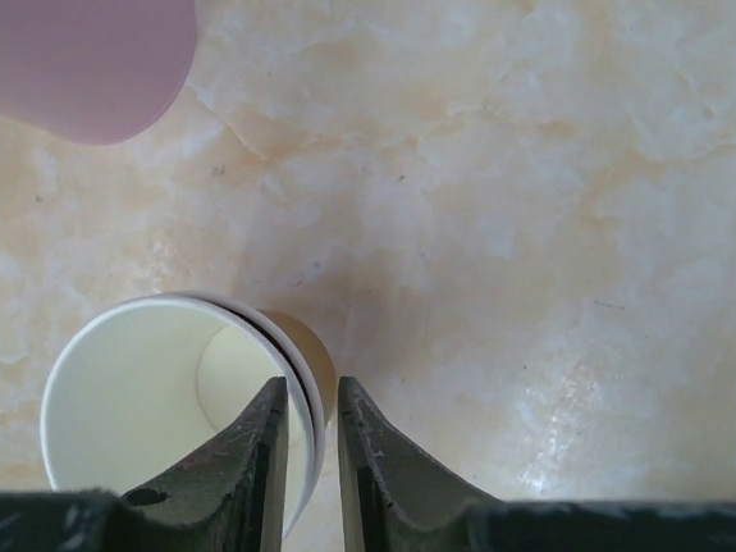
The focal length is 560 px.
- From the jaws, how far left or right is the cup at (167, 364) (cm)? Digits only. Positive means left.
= 6.1
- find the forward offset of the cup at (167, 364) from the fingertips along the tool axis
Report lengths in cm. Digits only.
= 4.8
